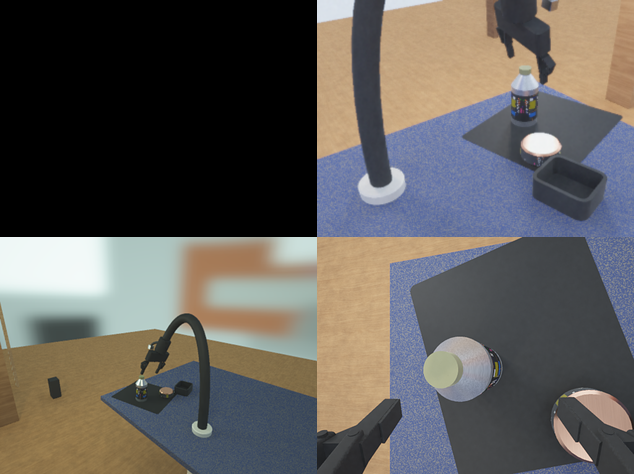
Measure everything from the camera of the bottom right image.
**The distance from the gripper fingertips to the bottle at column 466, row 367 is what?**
4.7 cm

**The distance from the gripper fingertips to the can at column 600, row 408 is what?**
17.1 cm

